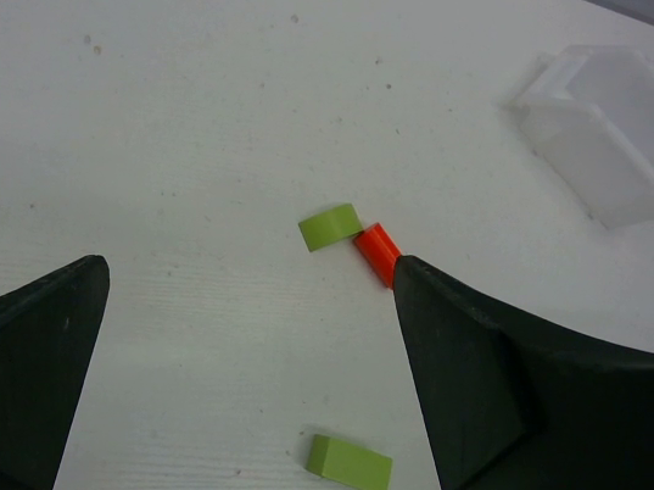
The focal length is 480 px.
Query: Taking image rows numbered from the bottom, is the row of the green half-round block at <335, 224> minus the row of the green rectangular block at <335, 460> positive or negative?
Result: positive
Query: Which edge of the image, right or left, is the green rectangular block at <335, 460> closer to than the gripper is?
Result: right
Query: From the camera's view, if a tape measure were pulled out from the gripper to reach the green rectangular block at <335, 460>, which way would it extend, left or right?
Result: right
